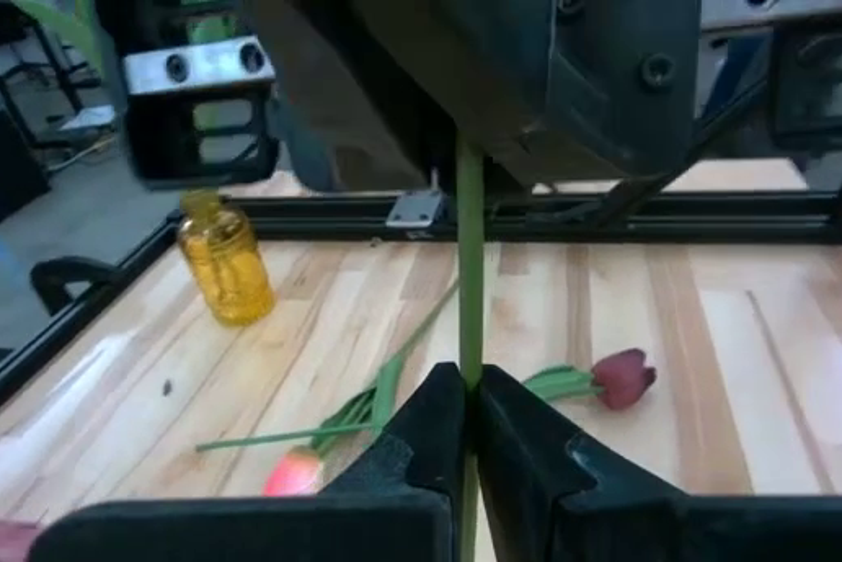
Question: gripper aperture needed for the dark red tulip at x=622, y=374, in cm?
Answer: 3.6

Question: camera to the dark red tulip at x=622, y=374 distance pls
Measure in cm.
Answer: 35.9

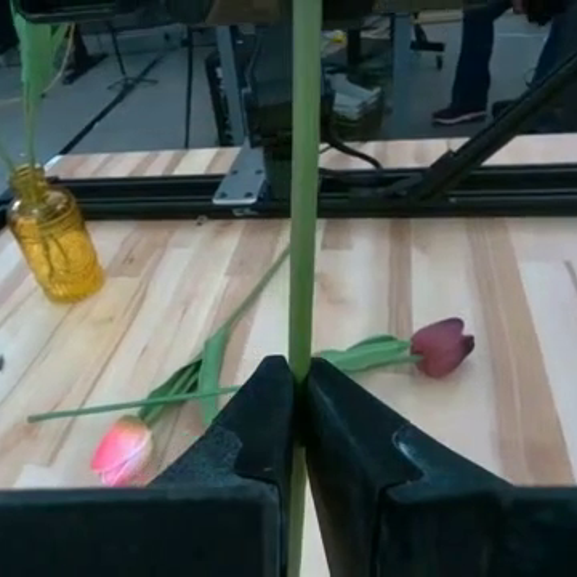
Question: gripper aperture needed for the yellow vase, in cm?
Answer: 6.1

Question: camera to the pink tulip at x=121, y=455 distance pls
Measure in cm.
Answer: 32.8

